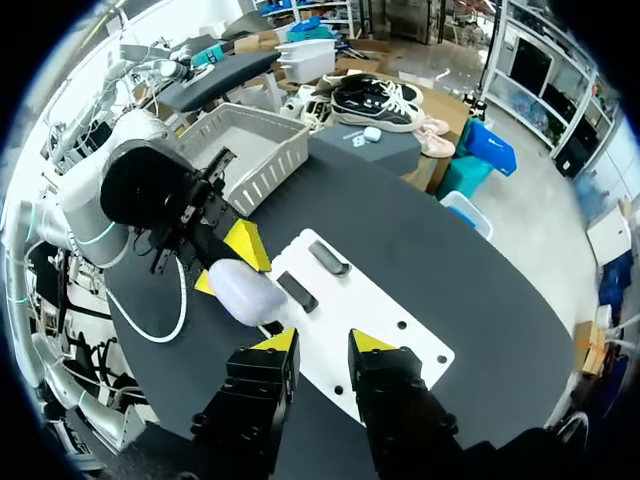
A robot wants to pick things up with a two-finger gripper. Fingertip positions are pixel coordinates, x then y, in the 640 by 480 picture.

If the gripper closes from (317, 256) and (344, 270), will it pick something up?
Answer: No

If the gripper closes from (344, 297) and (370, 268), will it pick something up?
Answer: No

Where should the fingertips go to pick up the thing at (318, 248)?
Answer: [[320, 274], [341, 252]]

